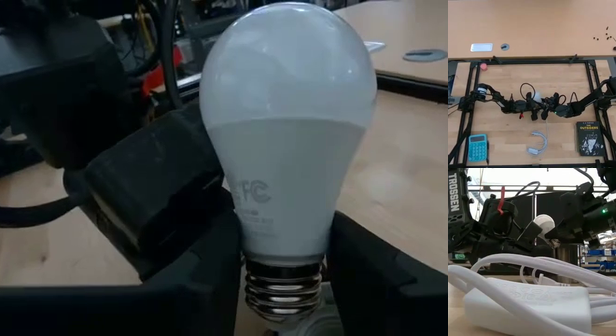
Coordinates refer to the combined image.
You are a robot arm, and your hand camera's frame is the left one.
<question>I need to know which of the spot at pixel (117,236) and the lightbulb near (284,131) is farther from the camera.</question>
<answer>The spot at pixel (117,236)</answer>
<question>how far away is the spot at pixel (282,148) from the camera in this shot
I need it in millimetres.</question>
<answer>~77 mm</answer>
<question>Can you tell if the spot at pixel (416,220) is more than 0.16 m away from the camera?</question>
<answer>Yes</answer>
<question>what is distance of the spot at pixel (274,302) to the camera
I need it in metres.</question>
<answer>~0.090 m</answer>
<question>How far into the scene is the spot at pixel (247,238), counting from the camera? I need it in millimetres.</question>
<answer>~92 mm</answer>
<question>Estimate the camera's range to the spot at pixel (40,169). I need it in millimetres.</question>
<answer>~451 mm</answer>
